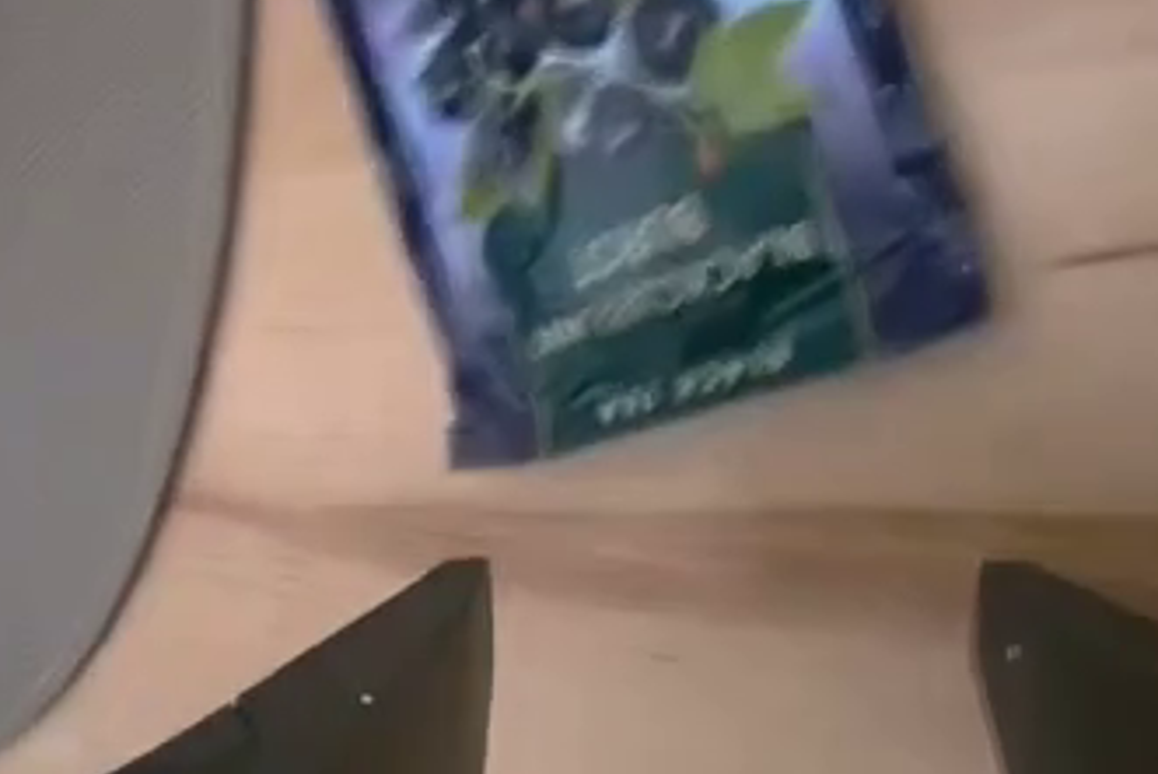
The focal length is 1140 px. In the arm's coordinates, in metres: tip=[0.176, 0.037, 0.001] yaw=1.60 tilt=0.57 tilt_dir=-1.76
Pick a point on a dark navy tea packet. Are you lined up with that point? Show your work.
Dark navy tea packet: at (676, 201)
Going straight down, the gripper lands at: (804, 566)
Offset right in the picture ~ -0.014 m
Offset up in the picture ~ 0.037 m
Picture right, in the arm's axes = (cos(yaw), sin(yaw)) = (cos(1.60), sin(1.60)) = (-0.029, 1.000)
Picture up, in the arm's axes = (-sin(yaw), cos(yaw)) = (-1.000, -0.029)
Move = offset right * picture right + offset up * picture up = -0.014 * (-0.029, 1.000) + 0.037 * (-1.000, -0.029) = (-0.037, -0.015) m
Target = tip + move = (0.176, 0.037) + (-0.037, -0.015) = (0.139, 0.022) m
Length of the move = sqrt((-0.037)**2 + (-0.015)**2) = 0.040 m
Lined up (within 0.02 m)? 0.040 >= 0.02, so no
